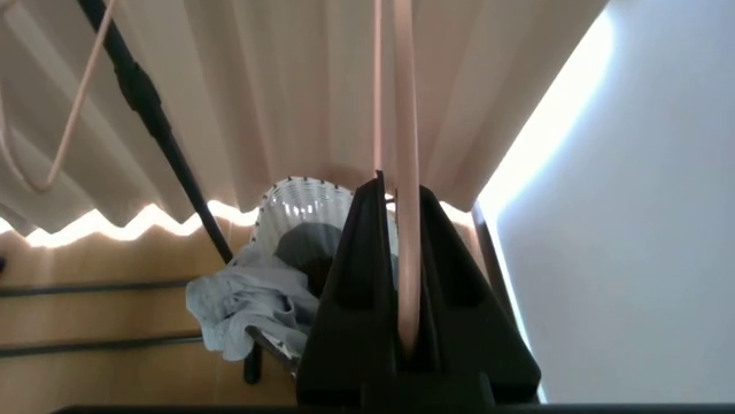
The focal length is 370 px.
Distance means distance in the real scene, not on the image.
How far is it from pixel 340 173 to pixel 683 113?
2.669 feet

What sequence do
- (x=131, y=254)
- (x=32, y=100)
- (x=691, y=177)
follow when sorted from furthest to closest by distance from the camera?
(x=131, y=254) → (x=32, y=100) → (x=691, y=177)

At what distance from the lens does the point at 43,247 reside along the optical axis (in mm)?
1025

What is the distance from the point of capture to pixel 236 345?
1.911 ft

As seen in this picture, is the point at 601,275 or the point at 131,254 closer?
the point at 601,275

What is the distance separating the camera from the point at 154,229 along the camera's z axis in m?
1.081

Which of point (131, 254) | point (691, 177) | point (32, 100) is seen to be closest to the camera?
point (691, 177)

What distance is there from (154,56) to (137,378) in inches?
29.32

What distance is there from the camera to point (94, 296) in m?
0.981

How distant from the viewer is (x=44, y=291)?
973 mm

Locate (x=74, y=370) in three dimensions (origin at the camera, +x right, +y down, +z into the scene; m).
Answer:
(-0.702, 0.393, 0.898)

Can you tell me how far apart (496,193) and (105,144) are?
3.369 feet

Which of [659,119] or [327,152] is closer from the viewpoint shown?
[659,119]

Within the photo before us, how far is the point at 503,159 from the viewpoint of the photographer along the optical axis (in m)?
1.041

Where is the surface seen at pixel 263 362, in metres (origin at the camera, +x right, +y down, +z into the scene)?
(-0.253, 0.389, 0.942)

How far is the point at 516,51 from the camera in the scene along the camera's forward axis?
0.780m

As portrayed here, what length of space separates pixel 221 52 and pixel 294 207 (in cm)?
33.7

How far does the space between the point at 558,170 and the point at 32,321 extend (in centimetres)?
133.3

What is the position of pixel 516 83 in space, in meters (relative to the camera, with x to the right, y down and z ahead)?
(0.346, -0.284, 0.842)

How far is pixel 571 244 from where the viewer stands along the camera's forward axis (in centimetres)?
81.2

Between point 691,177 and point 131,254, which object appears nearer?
point 691,177

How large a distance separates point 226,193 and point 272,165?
180mm

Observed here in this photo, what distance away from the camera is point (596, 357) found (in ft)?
2.489
